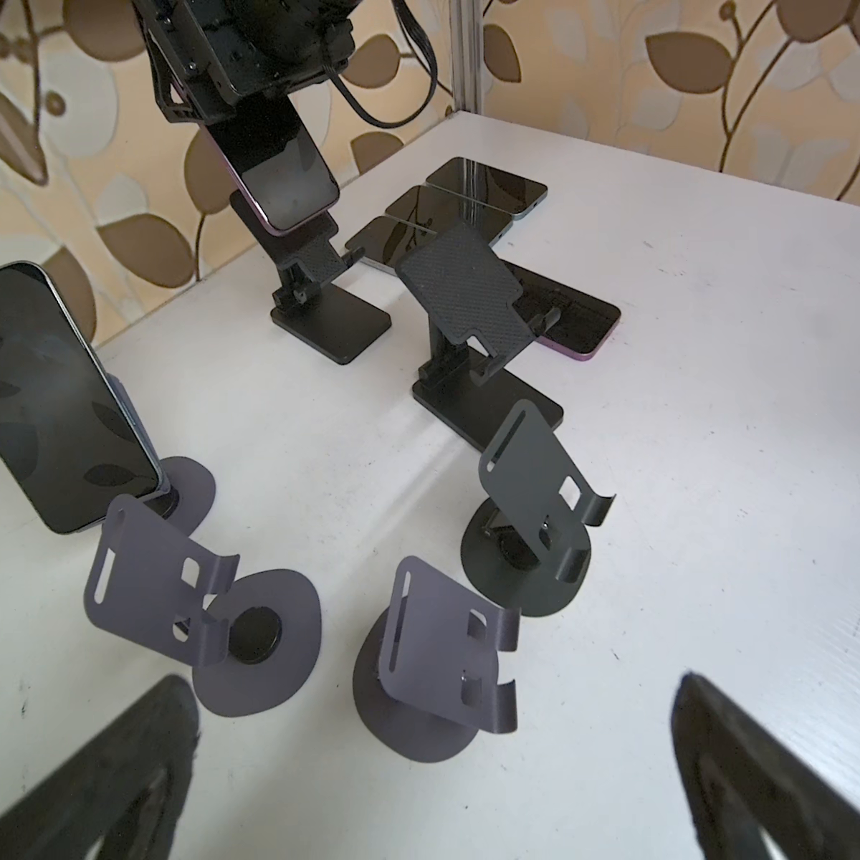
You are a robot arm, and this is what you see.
If the gripper heads right from where it is now, is it moving toward the black stand at (334, 320)? Answer in JSON.
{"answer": false}

Would a robot that picked up the black stand at (334, 320) and carried it to the small phone stand at (430, 696) need to move it farther from the camera or closer to the camera? Answer in JSON.
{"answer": "closer"}

is the black stand at (334, 320) down or up from the small phone stand at (430, 696) in the photo? one word answer
Answer in JSON.
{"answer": "up"}

